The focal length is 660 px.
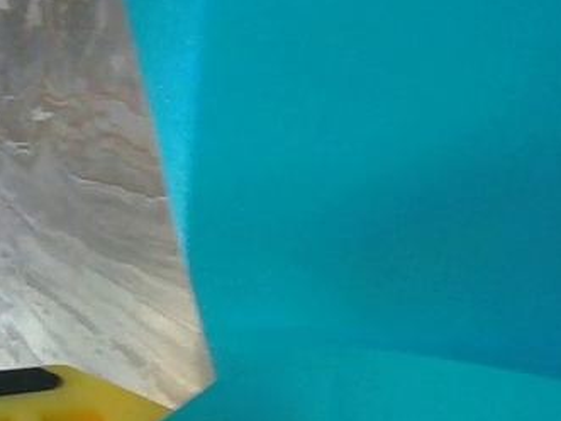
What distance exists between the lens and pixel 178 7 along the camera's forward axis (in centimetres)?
11.1

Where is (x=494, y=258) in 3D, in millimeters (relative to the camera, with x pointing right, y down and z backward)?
(24, 6, -75)

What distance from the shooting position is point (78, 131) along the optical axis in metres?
0.14

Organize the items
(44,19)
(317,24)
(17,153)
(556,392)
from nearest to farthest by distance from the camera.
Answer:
1. (556,392)
2. (317,24)
3. (44,19)
4. (17,153)

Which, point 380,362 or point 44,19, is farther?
point 44,19

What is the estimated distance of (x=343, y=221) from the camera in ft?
0.30

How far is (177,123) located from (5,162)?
83 mm

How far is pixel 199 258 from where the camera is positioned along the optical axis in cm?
11.8

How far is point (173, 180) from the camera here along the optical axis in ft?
0.39

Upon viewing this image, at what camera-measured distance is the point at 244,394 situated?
4.29 inches

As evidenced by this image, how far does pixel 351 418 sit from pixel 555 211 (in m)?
0.04

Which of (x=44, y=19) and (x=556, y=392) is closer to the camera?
(x=556, y=392)

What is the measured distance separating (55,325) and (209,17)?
10.3 cm

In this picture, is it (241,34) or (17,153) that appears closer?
(241,34)

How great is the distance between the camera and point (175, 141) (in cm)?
11.7

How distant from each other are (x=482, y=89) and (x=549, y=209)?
15 millimetres

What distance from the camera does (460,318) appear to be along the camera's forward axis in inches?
3.12

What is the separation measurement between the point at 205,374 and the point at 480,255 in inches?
2.57

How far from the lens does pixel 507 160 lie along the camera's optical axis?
7.2cm

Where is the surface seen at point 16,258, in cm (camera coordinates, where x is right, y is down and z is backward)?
(-7.4, 1.4, -18.6)

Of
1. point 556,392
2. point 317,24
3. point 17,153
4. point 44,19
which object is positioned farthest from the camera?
point 17,153

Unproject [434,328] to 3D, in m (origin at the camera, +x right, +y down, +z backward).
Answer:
(0.019, 0.015, -0.082)
